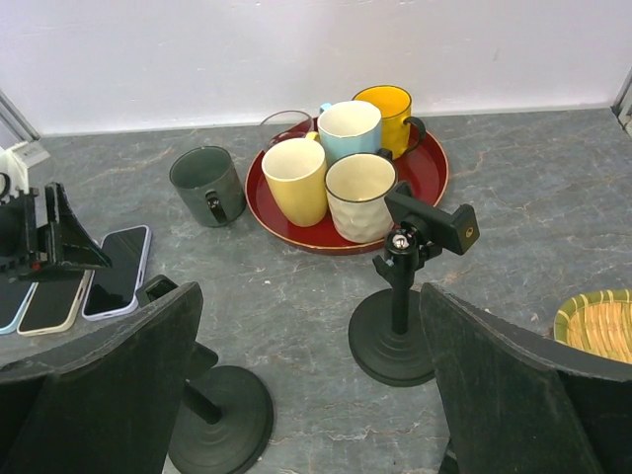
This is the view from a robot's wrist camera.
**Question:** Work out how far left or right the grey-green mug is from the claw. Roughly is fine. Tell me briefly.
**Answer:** Should be 128 millimetres left.

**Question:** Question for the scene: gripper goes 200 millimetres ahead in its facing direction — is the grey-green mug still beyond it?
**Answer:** Yes.

